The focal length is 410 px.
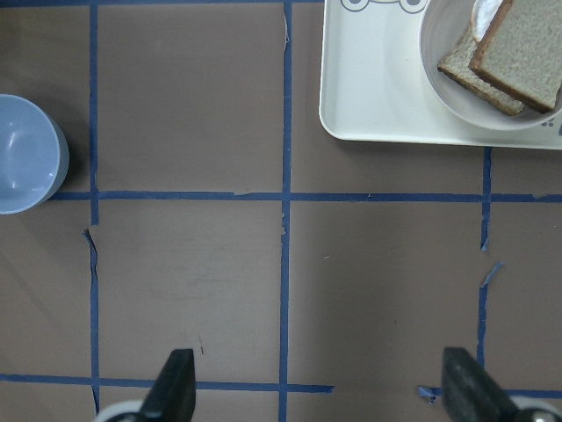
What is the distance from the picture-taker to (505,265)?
47.9 cm

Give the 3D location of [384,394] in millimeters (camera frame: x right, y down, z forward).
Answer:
(124, 223, 500)

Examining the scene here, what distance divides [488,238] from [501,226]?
2.1 cm

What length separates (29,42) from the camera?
50.9 centimetres

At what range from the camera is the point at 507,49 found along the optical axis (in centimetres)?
43.5

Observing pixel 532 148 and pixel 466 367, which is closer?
pixel 466 367

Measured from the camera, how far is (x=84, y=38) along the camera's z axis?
0.505 metres

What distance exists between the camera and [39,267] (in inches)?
20.37

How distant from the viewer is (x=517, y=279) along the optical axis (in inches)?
18.84

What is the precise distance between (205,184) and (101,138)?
0.470 ft

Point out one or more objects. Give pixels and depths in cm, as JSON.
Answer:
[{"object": "bread", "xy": [522, 52], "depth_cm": 43.8}]

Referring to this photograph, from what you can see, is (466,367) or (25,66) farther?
(25,66)

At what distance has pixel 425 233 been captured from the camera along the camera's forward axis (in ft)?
1.598

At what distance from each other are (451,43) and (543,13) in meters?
0.094

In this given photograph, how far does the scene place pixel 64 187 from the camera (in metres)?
0.512

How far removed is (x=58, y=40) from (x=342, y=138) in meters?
0.374

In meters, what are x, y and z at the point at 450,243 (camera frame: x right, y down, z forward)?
(0.198, 0.037, 0.484)
